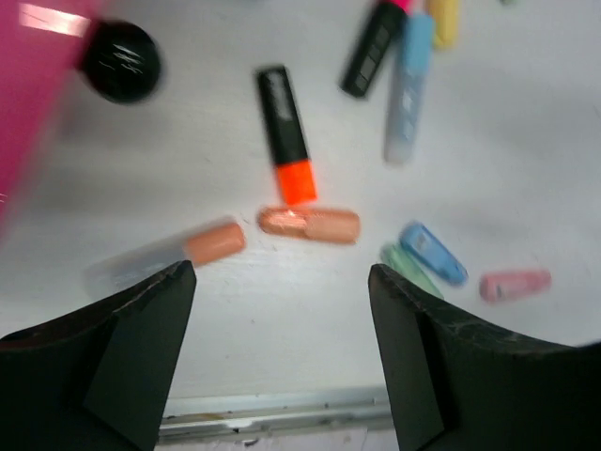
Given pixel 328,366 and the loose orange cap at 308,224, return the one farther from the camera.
The farther one is pixel 328,366.
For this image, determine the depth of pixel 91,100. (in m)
Approximately 0.248 m.
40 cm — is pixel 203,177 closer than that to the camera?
yes
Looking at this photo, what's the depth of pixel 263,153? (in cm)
I'd estimate 28.7 cm.
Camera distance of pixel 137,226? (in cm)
The camera is 27.1 cm from pixel 137,226.
